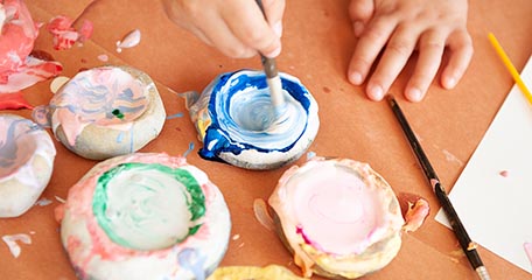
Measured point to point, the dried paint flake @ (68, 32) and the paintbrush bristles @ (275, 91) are 162 millimetres apart.
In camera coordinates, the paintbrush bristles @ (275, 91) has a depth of 651 millimetres.
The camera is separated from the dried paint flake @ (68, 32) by 702 millimetres.
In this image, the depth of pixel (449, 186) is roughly 678 millimetres.
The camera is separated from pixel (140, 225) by 596 millimetres.
